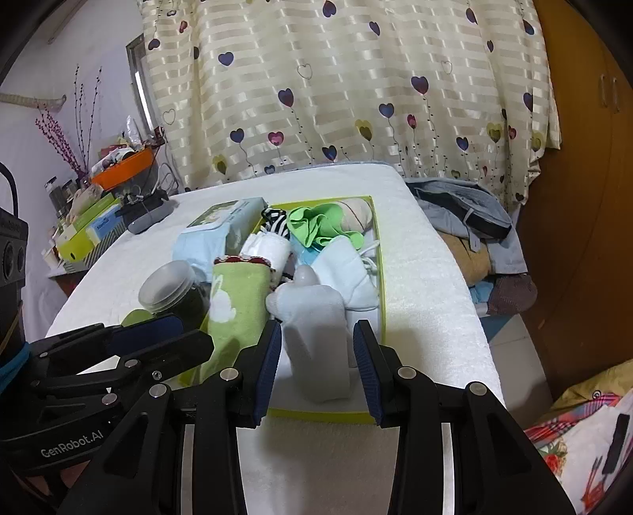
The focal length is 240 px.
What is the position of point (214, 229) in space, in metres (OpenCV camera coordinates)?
(-0.117, -0.042, 0.265)

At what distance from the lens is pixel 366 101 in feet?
1.943

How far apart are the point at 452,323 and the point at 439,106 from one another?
734 mm

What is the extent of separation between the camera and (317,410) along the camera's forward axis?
154 millimetres

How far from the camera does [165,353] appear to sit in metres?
0.098

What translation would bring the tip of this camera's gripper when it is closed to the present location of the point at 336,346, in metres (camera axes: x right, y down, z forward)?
(0.013, 0.016, 0.023)

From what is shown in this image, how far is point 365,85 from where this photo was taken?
0.556 m

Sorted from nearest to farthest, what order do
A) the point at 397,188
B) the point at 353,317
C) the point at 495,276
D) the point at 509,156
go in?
1. the point at 353,317
2. the point at 397,188
3. the point at 495,276
4. the point at 509,156

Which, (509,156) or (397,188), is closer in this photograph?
(397,188)

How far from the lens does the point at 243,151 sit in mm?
691

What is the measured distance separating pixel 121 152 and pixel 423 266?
103.4 cm

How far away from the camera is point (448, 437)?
0.115 m

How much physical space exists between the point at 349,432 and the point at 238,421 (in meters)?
0.108

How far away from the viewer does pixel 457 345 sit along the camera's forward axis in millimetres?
169

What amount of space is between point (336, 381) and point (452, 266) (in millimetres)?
180

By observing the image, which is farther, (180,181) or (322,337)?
(180,181)

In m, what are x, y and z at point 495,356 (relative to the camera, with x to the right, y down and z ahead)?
(0.717, 0.359, 0.716)

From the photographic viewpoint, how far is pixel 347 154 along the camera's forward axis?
2.284 feet

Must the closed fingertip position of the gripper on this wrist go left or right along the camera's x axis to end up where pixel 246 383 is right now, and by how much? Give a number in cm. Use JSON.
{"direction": "left", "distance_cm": 2.5}

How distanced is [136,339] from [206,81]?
772mm

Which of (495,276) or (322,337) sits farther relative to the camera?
(495,276)

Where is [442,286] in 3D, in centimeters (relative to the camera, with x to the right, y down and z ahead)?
(12.7, 2.1, 22.0)

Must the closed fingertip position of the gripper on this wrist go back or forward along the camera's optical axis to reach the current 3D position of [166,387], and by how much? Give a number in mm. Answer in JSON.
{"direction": "back", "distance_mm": 64}

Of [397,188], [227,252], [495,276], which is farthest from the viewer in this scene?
[495,276]

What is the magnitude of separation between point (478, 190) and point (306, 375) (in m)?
0.694

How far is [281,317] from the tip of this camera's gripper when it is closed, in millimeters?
37

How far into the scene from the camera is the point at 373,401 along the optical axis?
76mm
